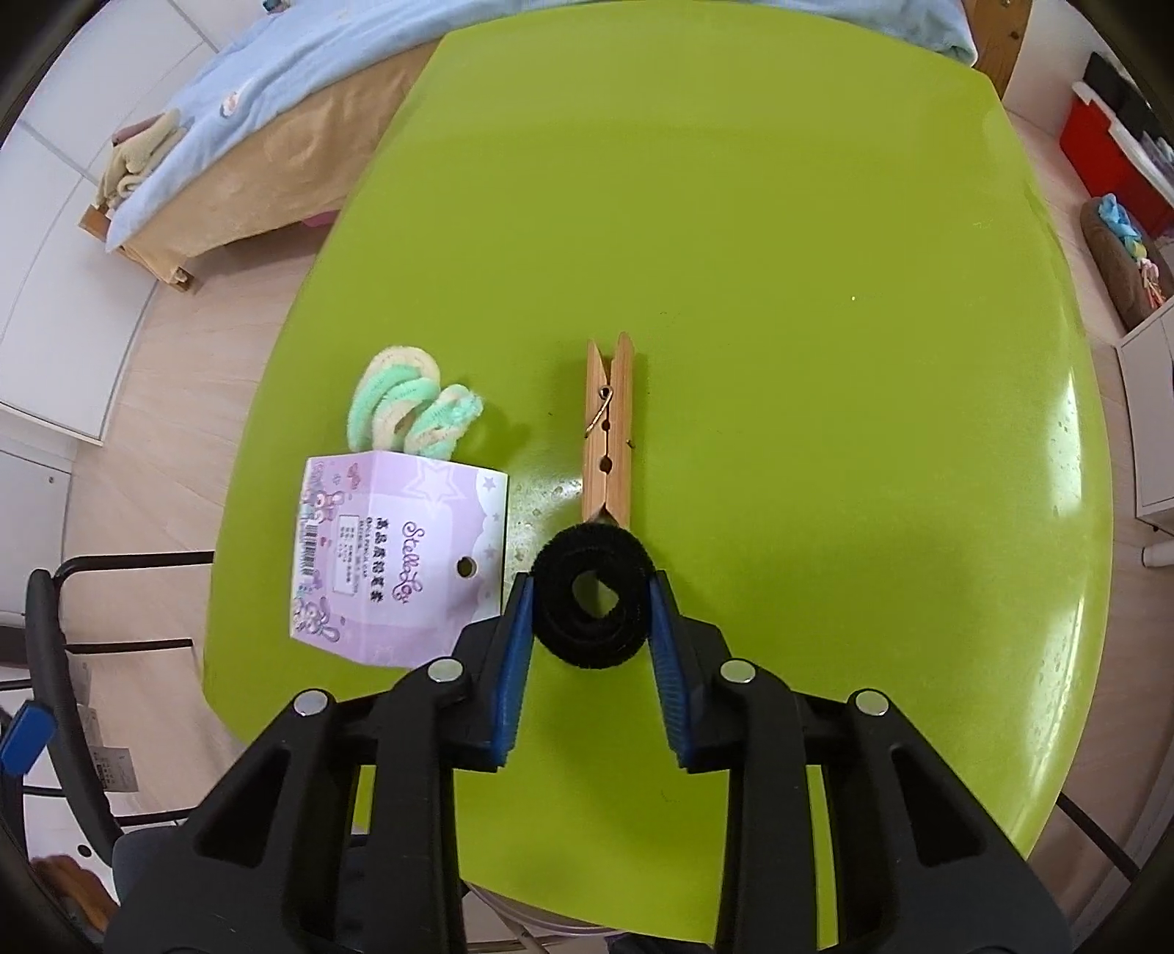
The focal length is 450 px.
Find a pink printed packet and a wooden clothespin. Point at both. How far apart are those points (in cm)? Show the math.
Pink printed packet: at (401, 541), depth ~ 12.0 cm
Wooden clothespin: at (609, 389), depth ~ 13.2 cm
Difference in the image plane ~ 7.4 cm
Depth difference = 13.2 - 12.0 = 1.2 cm
Distance = sqrt(difference in the image plane**2 + depth difference**2) = sqrt(7.4**2 + 1.2**2) = 7.5 cm
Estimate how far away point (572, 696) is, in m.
0.128
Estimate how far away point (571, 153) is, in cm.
17.6
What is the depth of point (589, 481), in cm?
12.7
